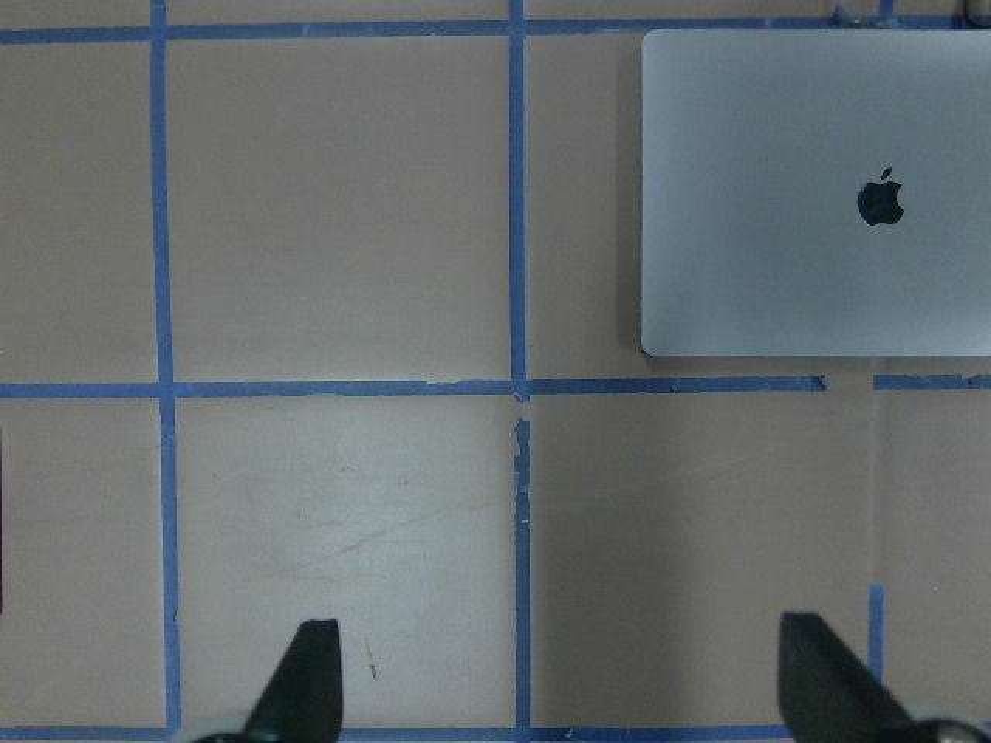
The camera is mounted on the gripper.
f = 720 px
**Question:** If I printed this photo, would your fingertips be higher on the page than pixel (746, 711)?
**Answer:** Yes.

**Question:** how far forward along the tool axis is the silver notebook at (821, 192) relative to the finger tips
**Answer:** About 0.333 metres along the axis.

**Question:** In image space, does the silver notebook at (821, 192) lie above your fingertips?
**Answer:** Yes.

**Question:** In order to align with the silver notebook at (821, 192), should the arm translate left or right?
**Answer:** Should be right.

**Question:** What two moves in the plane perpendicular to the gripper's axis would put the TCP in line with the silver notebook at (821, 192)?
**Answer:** You'd move 0.197 metres to the right and 0.141 metres up.

